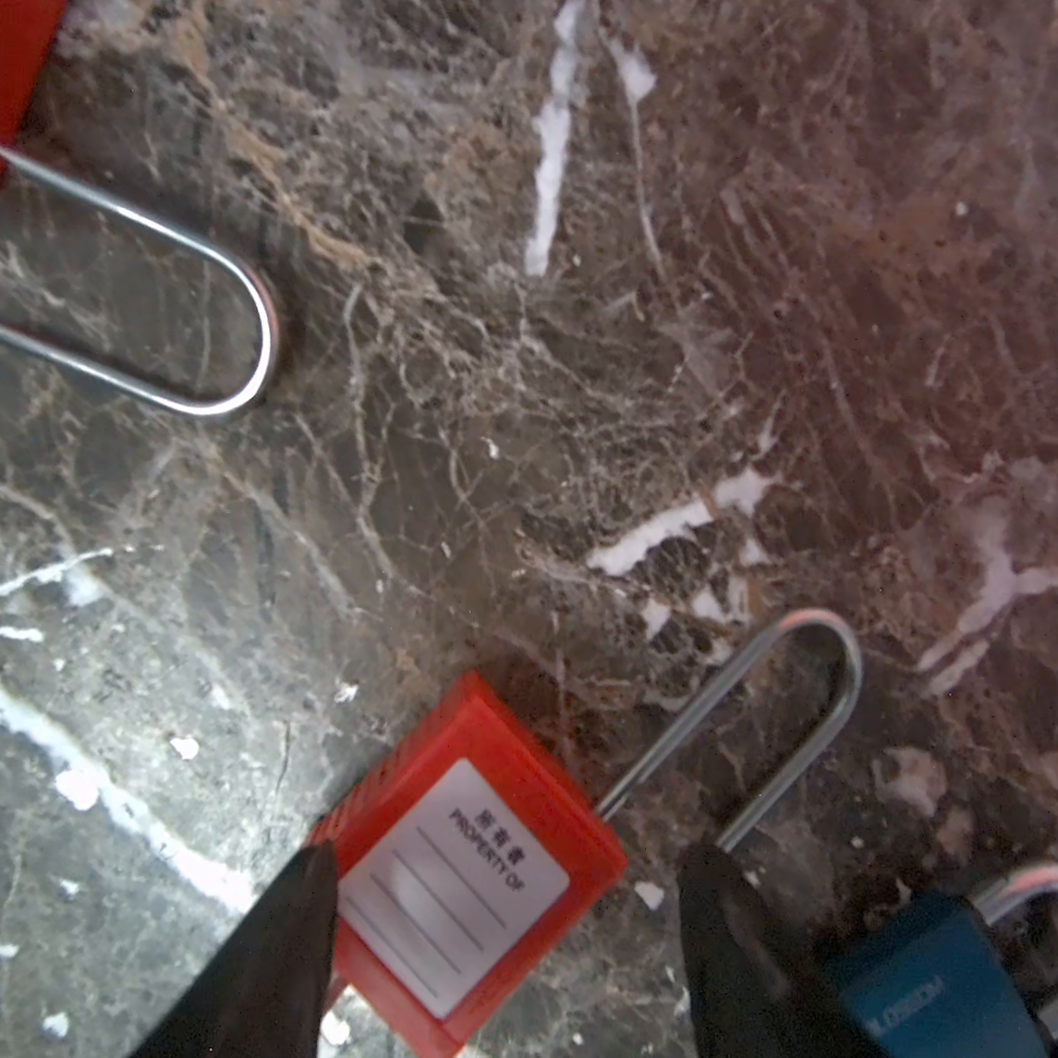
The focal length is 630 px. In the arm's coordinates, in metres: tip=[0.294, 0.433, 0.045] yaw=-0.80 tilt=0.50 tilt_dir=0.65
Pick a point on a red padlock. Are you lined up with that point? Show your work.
Red padlock: at (468, 899)
Where the gripper would land: (493, 851)
Gap right in the image: about -0.003 m
Gap up in the image: about -0.008 m
Image right, in the arm's axes = (cos(yaw), sin(yaw)) = (cos(-0.80), sin(-0.80)) = (0.697, -0.717)
Image up, in the arm's axes = (-sin(yaw), cos(yaw)) = (0.717, 0.697)
Move = gap right * image right + gap up * image up = -0.003 * (0.697, -0.717) + (-0.008) * (0.717, 0.697) = (-0.008, -0.003) m
Target = tip + move = (0.294, 0.433) + (-0.008, -0.003) = (0.286, 0.430) m
Length of the move = sqrt((-0.008)^2 + (-0.003)^2) = 0.009 m
Lined up (within 0.02 m)? 0.009 < 0.02, so yes
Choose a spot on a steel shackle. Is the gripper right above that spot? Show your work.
Steel shackle: at (852, 673)
Where the gripper would land: (493, 851)
Gap right in the image: about 0.075 m
Gap up in the image: about 0.022 m
Image right, in the arm's axes = (cos(yaw), sin(yaw)) = (cos(-0.80), sin(-0.80)) = (0.697, -0.717)
Image up, in the arm's axes = (-sin(yaw), cos(yaw)) = (0.717, 0.697)
Move = gap right * image right + gap up * image up = 0.075 * (0.697, -0.717) + 0.022 * (0.717, 0.697) = (0.068, -0.038) m
Target = tip + move = (0.294, 0.433) + (0.068, -0.038) = (0.362, 0.395) m
Length of the move = sqrt(0.068^2 + (-0.038)^2) = 0.078 m
Lined up (within 0.02 m)? 0.078 >= 0.02, so no
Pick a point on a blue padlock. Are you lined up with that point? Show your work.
Blue padlock: at (920, 996)
Where the gripper would land: (493, 851)
Gap right in the image: about 0.080 m
Gap up in the image: about -0.033 m
Image right, in the arm's axes = (cos(yaw), sin(yaw)) = (cos(-0.80), sin(-0.80)) = (0.697, -0.717)
Image up, in the arm's axes = (-sin(yaw), cos(yaw)) = (0.717, 0.697)
Move = gap right * image right + gap up * image up = 0.080 * (0.697, -0.717) + (-0.033) * (0.717, 0.697) = (0.032, -0.080) m
Target = tip + move = (0.294, 0.433) + (0.032, -0.080) = (0.326, 0.353) m
Length of the move = sqrt(0.032^2 + (-0.080)^2) = 0.086 m
Lined up (within 0.02 m)? 0.086 >= 0.02, so no
